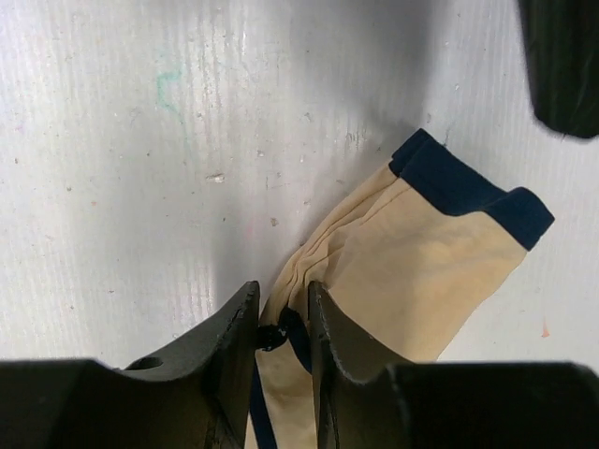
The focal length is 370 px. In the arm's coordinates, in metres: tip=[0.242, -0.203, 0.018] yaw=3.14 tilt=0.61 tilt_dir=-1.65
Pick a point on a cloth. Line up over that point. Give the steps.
Cloth: pixel (423, 242)
Spot straight below the gripper: (285, 287)
Error right in the image ~ 0.052 m
Error up in the image ~ 0.021 m
Image right, in the arm's axes = (cos(yaw), sin(yaw)) = (cos(3.14), sin(3.14)) = (-1.000, 0.002)
Image up, in the arm's axes = (-sin(yaw), cos(yaw)) = (-0.002, -1.000)
Move = error right * image right + error up * image up = 0.052 * (-1.000, 0.002) + 0.021 * (-0.002, -1.000) = (-0.052, -0.021) m
Target = tip + move = (0.242, -0.203) + (-0.052, -0.021) = (0.190, -0.224) m
Distance to move = sqrt((-0.052)**2 + (-0.021)**2) = 0.056 m
Lined up to begin with (within 0.02 m)? 0.056 >= 0.02, so no
